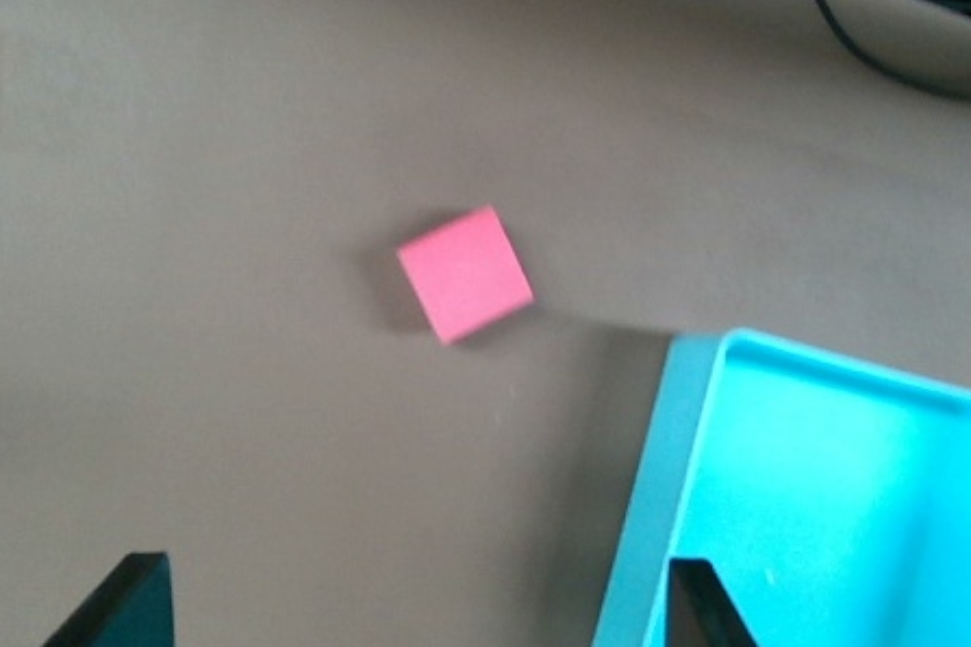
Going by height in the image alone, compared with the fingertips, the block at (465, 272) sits higher.
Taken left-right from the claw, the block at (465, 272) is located 4 millimetres to the right.
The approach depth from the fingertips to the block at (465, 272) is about 331 millimetres.
